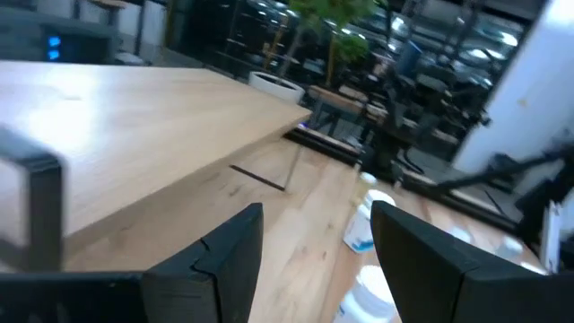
pixel (498, 116) z-depth (inches): 172.1
pixel (30, 295) distance to camera (inches): 1.4
depth of pixel (550, 45) (inches): 152.6
range to pixel (165, 222) (inches): 13.5
Distance (pixel (374, 306), pixel (165, 222)) (inches): 9.7
lens-to-pixel (437, 305) distance (inches): 2.6
